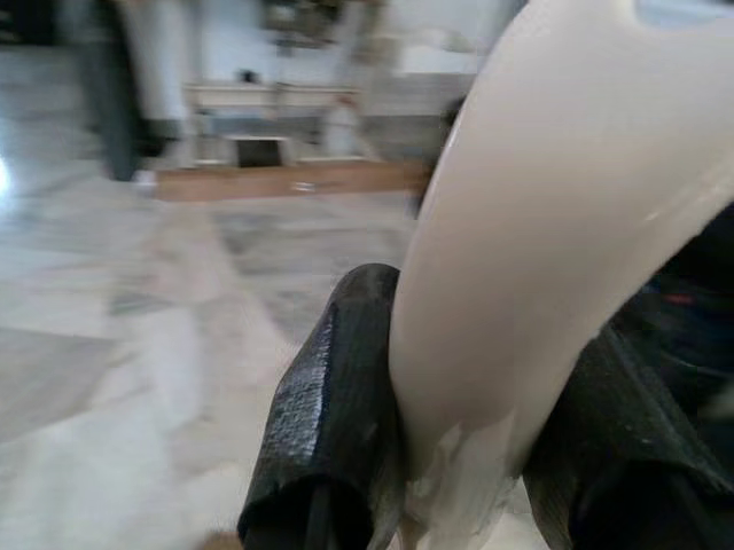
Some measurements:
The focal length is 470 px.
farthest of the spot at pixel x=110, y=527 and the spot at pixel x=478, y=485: The spot at pixel x=110, y=527
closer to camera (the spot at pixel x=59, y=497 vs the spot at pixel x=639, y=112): The spot at pixel x=639, y=112
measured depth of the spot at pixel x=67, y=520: 78 cm
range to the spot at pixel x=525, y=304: 8 cm
